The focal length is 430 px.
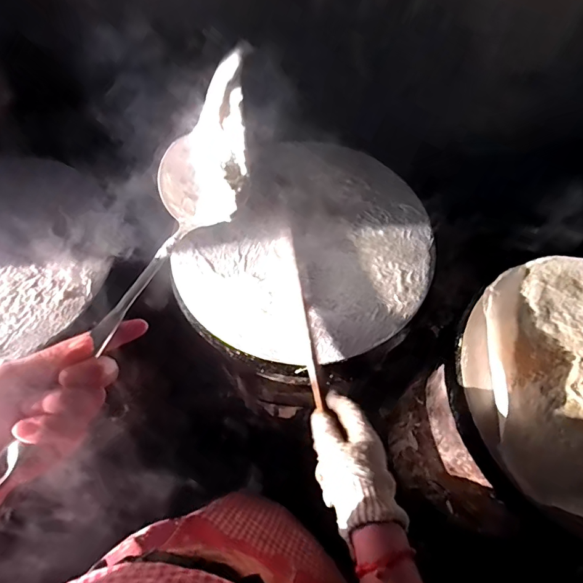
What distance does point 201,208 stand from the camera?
0.48 meters

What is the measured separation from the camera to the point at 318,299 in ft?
1.96

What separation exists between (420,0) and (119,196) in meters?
0.89

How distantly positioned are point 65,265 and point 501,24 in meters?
1.15

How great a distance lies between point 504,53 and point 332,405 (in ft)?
3.64

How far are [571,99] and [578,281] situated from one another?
89.0cm

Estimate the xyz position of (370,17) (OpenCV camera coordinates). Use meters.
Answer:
(0.185, -0.640, 1.003)

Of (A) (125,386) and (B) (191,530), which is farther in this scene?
(A) (125,386)

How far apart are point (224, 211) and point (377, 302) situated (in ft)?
0.86

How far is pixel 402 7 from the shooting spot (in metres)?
1.00

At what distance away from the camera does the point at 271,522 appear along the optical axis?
0.63m

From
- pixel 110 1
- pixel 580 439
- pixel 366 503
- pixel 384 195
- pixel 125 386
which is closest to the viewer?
pixel 366 503

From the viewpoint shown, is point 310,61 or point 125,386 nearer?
point 125,386

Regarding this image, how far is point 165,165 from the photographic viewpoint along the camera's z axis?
47.2 centimetres

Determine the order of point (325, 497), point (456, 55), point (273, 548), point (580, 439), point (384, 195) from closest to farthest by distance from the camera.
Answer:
point (325, 497) → point (580, 439) → point (273, 548) → point (384, 195) → point (456, 55)

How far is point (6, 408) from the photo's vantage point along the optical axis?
0.977 feet

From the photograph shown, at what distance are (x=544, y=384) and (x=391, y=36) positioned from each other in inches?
35.31

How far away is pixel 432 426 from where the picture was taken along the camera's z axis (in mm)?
712

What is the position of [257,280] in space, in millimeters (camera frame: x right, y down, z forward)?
(-49, -16, 614)

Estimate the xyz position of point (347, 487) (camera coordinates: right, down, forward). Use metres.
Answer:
(0.055, 0.193, 0.421)

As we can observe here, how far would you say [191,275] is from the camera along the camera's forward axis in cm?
62.0

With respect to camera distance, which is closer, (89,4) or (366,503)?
(366,503)

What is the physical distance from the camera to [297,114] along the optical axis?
3.734ft
